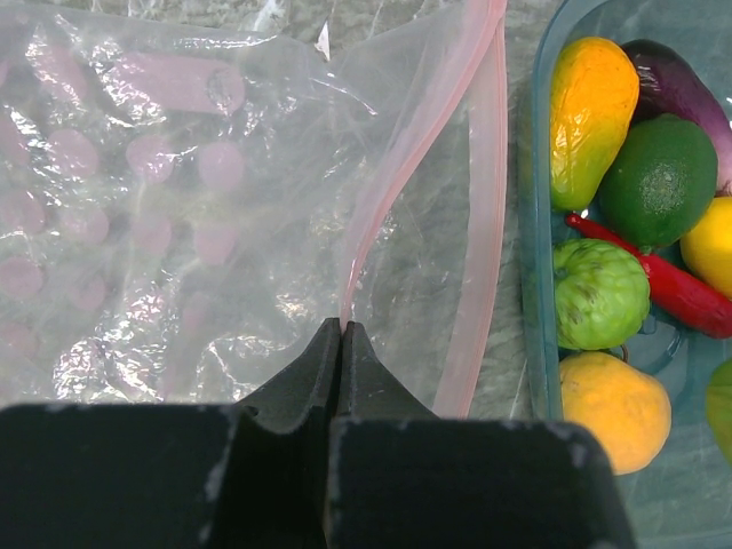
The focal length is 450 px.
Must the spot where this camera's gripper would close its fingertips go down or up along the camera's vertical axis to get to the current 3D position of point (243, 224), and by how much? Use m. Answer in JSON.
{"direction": "up", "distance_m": 0.052}

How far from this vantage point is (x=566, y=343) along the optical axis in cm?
28.2

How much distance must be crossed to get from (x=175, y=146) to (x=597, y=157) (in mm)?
261

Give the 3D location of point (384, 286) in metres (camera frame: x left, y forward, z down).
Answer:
(-0.014, 0.310, 0.006)

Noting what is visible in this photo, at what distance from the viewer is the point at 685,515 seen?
370 mm

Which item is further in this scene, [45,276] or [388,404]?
[45,276]

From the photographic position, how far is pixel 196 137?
0.924 ft

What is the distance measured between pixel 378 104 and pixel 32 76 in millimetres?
210

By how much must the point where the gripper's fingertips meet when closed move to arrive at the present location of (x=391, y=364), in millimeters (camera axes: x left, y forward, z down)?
(-25, 165, 43)

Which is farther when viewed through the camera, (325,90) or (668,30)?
(668,30)

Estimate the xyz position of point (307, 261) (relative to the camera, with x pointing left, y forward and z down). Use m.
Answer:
(0.038, 0.299, -0.011)

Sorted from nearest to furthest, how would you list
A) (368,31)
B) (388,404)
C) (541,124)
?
(388,404) < (541,124) < (368,31)

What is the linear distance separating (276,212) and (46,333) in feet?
0.521

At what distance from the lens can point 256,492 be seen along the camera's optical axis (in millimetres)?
45

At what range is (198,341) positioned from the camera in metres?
0.288

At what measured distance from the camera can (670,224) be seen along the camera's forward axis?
0.909 feet

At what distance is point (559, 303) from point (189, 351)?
23.6cm

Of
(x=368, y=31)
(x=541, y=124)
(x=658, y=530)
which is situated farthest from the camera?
(x=658, y=530)

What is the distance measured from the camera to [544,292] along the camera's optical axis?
0.253 meters

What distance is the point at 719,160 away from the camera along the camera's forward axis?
1.028 feet

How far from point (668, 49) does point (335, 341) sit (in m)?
0.323

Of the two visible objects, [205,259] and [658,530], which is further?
[658,530]

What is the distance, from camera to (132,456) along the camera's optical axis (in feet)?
0.101

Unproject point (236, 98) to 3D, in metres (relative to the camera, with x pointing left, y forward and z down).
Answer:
(0.082, 0.285, -0.114)

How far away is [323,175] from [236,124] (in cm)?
6.4

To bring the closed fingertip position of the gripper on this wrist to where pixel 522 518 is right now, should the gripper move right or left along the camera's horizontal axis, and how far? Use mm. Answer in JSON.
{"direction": "right", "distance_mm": 16}

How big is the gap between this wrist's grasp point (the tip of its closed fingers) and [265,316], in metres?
0.158
